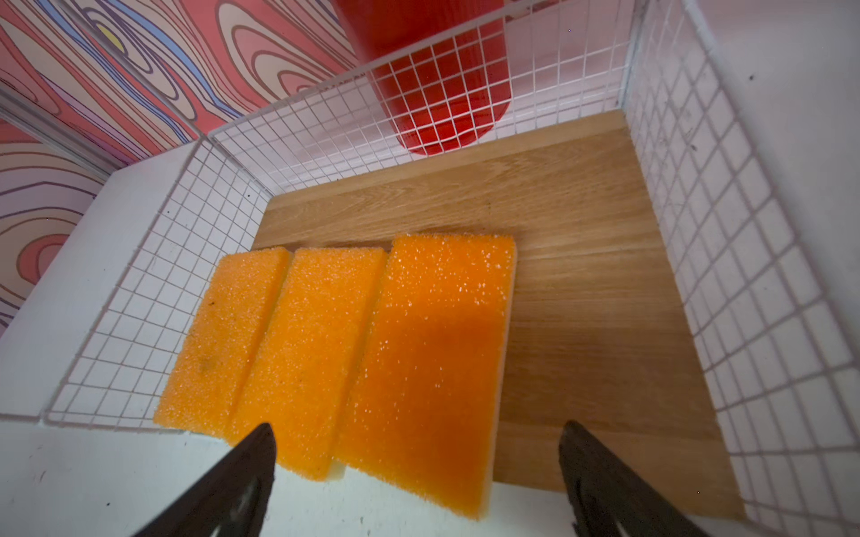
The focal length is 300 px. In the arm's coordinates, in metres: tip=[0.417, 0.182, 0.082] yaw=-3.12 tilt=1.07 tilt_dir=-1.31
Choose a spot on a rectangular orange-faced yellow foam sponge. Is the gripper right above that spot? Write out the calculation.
Rectangular orange-faced yellow foam sponge: pixel (416, 437)
Spot straight below the gripper: (443, 444)
Offset right in the image ≈ -0.012 m
Offset up in the image ≈ 0.003 m
Image right, in the arm's axes = (cos(yaw), sin(yaw)) = (cos(-3.12), sin(-3.12)) = (-1.000, -0.022)
Image up, in the arm's axes = (-sin(yaw), cos(yaw)) = (0.022, -1.000)
Move = offset right * image right + offset up * image up = -0.012 * (-1.000, -0.022) + 0.003 * (0.022, -1.000) = (0.012, -0.003) m
Goal = tip + move = (0.417, 0.182) + (0.012, -0.003) = (0.429, 0.179) m
Length of the move = sqrt(0.012^2 + (-0.003)^2) = 0.012 m
Lined up (within 0.02 m)? 0.012 < 0.02, so yes
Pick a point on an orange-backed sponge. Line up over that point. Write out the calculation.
Orange-backed sponge: pixel (303, 372)
Spot straight below the gripper: (443, 444)
Offset right in the image ≈ -0.077 m
Offset up in the image ≈ 0.035 m
Image right, in the arm's axes = (cos(yaw), sin(yaw)) = (cos(-3.12), sin(-3.12)) = (-1.000, -0.022)
Image up, in the arm's axes = (-sin(yaw), cos(yaw)) = (0.022, -1.000)
Move = offset right * image right + offset up * image up = -0.077 * (-1.000, -0.022) + 0.035 * (0.022, -1.000) = (0.078, -0.033) m
Goal = tip + move = (0.417, 0.182) + (0.078, -0.033) = (0.495, 0.149) m
Length of the move = sqrt(0.078^2 + (-0.033)^2) = 0.085 m
Lined up before the move (within 0.02 m)? 0.085 >= 0.02, so no
